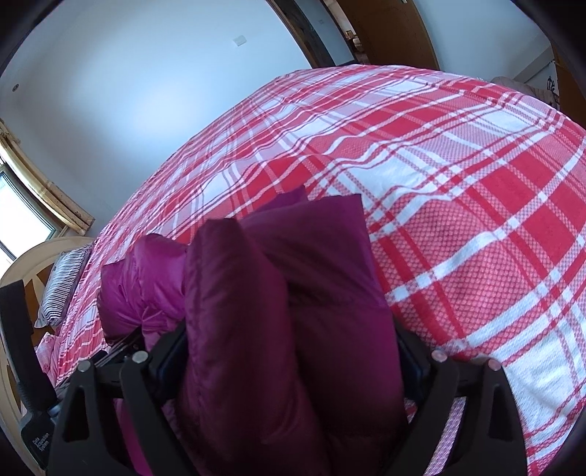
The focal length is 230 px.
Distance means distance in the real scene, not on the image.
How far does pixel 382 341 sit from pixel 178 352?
0.260 ft

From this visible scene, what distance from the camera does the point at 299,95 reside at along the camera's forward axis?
0.45 meters

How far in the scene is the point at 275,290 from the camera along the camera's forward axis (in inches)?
3.02

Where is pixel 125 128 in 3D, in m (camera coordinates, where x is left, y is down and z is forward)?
(1.420, -1.085, 1.385)

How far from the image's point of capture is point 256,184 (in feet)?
0.89

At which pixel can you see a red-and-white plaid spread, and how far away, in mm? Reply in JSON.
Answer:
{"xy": [458, 219], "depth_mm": 104}

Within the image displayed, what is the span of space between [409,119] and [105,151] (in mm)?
2336

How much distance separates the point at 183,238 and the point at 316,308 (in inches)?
10.50

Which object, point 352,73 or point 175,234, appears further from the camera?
point 352,73

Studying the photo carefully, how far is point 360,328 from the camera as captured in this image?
7.5 centimetres

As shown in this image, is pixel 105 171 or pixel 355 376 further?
pixel 105 171

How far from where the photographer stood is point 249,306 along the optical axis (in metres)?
0.07

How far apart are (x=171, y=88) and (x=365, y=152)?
1.98 metres

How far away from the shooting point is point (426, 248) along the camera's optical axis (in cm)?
11.1

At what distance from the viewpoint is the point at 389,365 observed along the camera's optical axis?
0.07 meters

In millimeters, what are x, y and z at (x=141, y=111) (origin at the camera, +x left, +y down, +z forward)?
(1248, -1199, 1351)

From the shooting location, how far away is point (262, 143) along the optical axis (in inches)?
13.81

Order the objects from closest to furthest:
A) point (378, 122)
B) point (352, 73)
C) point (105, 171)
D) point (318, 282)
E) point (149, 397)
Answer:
point (149, 397) → point (318, 282) → point (378, 122) → point (352, 73) → point (105, 171)
